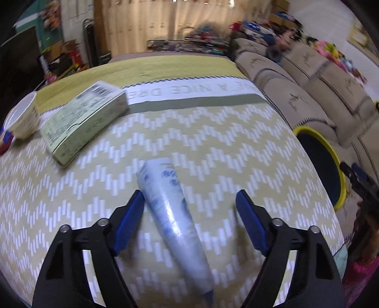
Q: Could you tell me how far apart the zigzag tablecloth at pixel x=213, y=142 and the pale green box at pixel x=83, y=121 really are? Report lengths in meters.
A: 0.142m
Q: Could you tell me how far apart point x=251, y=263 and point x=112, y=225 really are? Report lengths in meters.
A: 0.114m
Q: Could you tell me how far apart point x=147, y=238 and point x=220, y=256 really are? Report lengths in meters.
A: 0.060m
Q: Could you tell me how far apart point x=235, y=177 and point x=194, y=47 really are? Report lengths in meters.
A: 2.365m
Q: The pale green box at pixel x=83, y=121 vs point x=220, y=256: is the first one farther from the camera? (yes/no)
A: yes
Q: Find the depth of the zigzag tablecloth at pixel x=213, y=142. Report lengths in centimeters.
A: 15.7cm
